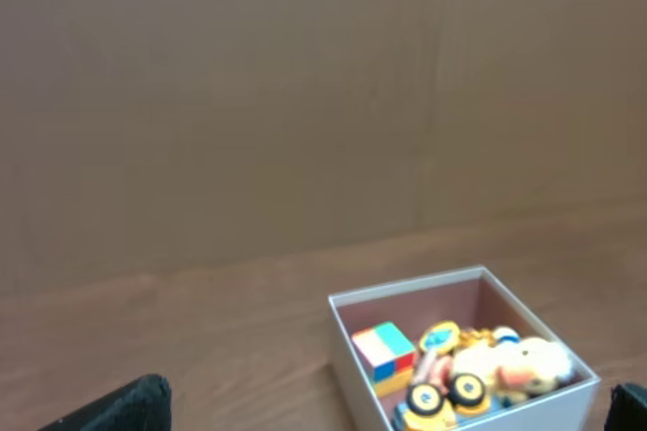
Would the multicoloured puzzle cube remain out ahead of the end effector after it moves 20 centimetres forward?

Yep.

